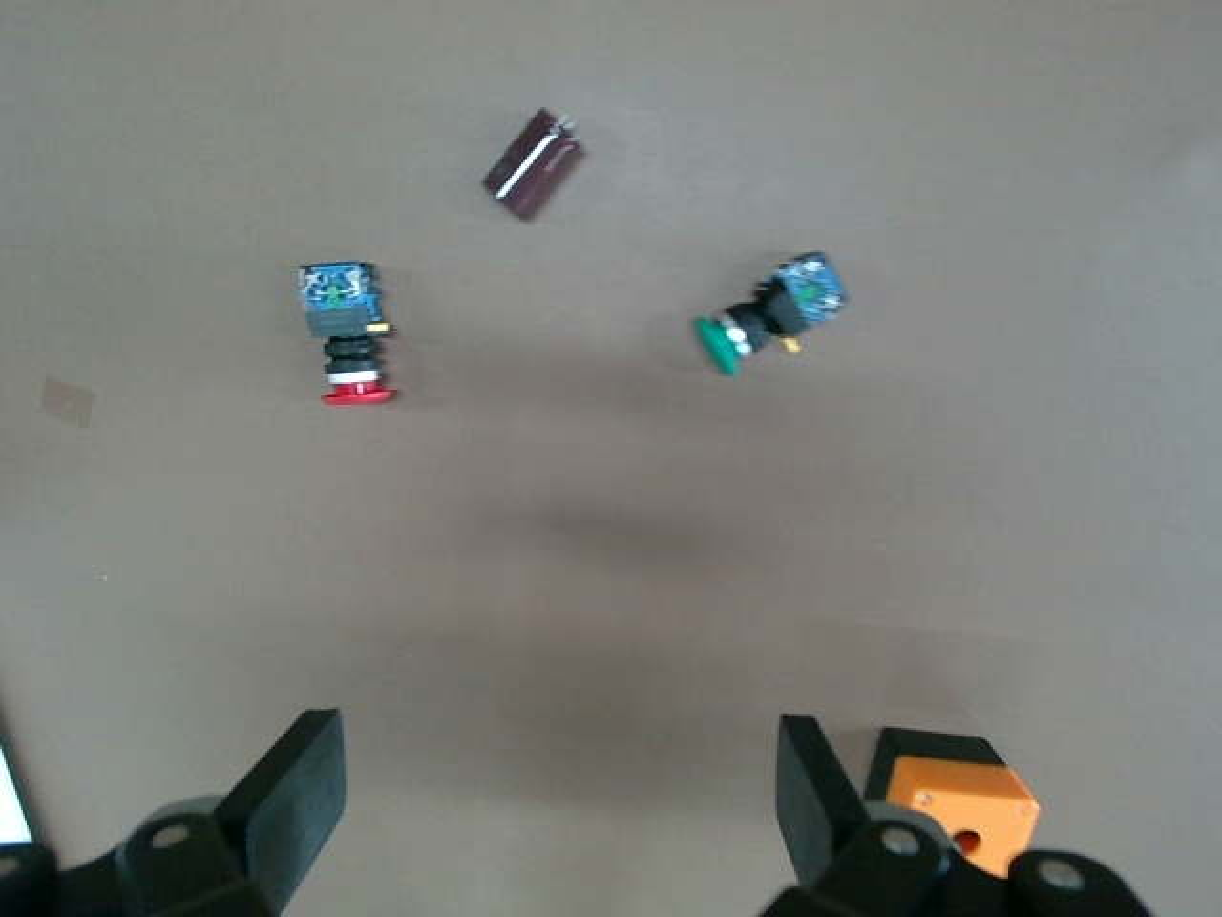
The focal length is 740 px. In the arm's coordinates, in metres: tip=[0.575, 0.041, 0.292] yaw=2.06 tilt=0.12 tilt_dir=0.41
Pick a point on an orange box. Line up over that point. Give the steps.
Orange box: at (955, 801)
Spot straight below the gripper: (597, 445)
Gap right in the picture ≈ 0.217 m
Gap up in the picture ≈ -0.212 m
Picture right, in the arm's axes = (cos(yaw), sin(yaw)) = (cos(2.06), sin(2.06)) = (-0.470, 0.883)
Picture up, in the arm's axes = (-sin(yaw), cos(yaw)) = (-0.883, -0.470)
Move = gap right · picture right + gap up · picture up = 0.217 · (-0.470, 0.883) + (-0.212) · (-0.883, -0.470) = (0.085, 0.291) m
Goal = tip + move = (0.575, 0.041) + (0.085, 0.291) = (0.660, 0.332) m
Distance to move = √(0.085² + 0.291²) = 0.303 m
Lined up before moving (within 0.02 m)? 0.303 ≥ 0.02, so no
